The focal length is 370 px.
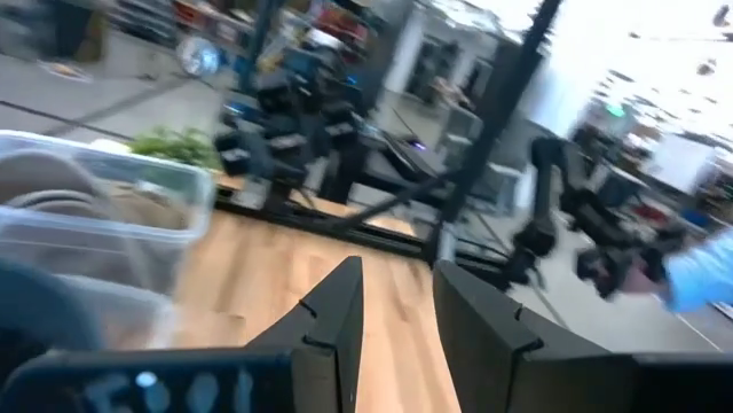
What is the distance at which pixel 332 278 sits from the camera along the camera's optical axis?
0.090m

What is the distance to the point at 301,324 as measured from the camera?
66mm

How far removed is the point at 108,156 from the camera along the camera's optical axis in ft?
1.944

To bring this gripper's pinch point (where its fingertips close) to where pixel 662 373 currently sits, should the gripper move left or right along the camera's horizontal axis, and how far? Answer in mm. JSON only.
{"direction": "right", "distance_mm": 19}

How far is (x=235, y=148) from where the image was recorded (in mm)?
510

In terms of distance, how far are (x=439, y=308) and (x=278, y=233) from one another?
68.8 cm

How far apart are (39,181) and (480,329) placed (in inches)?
20.44

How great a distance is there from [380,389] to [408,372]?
0.061m

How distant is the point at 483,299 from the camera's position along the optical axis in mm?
78

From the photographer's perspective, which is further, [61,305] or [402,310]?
[402,310]

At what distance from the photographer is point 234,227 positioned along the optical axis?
71.7 centimetres

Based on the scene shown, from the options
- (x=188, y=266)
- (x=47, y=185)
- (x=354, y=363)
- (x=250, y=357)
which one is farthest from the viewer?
(x=188, y=266)

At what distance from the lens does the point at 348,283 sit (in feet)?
0.280

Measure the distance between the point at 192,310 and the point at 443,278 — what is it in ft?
1.666

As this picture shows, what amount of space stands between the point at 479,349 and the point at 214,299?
54.1 centimetres

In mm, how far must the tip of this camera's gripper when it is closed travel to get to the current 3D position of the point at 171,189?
609

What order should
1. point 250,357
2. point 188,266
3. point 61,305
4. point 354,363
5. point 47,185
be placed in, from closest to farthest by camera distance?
point 250,357 < point 354,363 < point 61,305 < point 47,185 < point 188,266

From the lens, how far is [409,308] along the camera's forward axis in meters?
0.690

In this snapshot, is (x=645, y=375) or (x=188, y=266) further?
(x=188, y=266)

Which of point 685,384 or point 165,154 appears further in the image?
point 165,154

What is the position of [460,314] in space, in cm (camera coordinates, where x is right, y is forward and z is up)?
(2.1, 8.4, -2.4)

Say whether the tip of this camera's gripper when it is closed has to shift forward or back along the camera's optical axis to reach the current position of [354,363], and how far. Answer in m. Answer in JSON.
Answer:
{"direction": "back", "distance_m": 0.026}

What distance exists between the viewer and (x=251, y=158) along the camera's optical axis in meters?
0.518

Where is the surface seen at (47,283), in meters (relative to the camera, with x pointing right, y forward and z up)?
(-0.251, 0.285, -0.057)

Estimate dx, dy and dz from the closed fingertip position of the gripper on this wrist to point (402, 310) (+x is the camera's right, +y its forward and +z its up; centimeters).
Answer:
(5.0, 56.7, -16.3)

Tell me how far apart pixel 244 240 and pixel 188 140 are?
0.703 feet

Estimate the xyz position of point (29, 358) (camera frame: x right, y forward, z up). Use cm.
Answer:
(-25.9, 28.0, -11.3)
